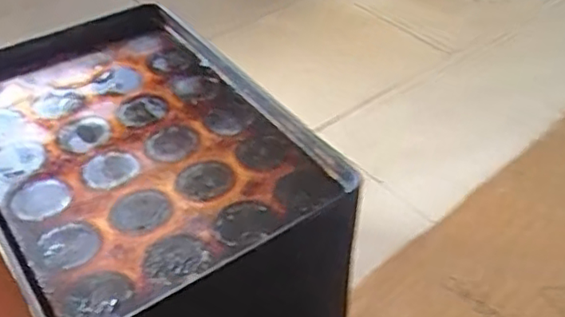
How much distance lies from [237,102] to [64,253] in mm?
336

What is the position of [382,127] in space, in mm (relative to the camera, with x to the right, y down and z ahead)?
(276, -86, 1664)

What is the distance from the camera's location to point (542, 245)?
135.6 cm

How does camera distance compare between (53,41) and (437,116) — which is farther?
(437,116)

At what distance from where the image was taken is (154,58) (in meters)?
1.041

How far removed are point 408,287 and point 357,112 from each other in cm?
61.8

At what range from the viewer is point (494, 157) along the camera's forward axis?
158.4 cm

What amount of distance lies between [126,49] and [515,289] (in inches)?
35.90

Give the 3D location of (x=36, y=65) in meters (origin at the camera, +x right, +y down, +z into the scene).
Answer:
(-0.407, -0.155, 1.036)

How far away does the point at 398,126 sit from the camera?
5.446ft

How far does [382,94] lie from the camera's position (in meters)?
1.835

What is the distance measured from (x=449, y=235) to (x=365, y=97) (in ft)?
1.891

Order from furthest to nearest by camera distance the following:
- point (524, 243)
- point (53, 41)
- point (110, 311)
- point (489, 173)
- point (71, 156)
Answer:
point (489, 173), point (524, 243), point (53, 41), point (71, 156), point (110, 311)

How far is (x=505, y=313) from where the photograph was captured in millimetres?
1227

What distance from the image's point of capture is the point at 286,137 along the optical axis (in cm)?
87.1

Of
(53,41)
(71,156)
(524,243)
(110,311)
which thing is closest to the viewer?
(110,311)

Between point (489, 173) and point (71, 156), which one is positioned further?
point (489, 173)

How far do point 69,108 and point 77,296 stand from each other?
1.175ft

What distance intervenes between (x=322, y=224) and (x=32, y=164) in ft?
1.335

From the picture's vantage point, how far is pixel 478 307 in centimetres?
124.9

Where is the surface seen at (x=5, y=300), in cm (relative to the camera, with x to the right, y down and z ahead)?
(-18.1, 9.3, 41.4)

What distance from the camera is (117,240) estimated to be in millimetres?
739

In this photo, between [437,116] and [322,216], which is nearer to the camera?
[322,216]
